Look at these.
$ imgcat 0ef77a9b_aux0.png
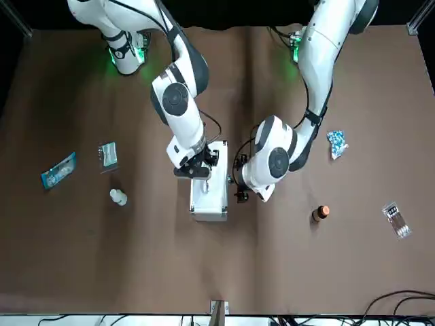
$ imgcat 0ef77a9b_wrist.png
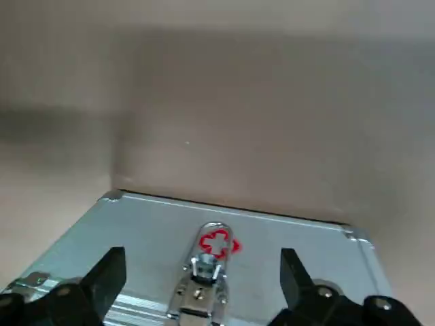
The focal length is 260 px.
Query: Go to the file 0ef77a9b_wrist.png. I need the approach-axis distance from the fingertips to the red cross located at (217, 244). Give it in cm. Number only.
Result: 3.8
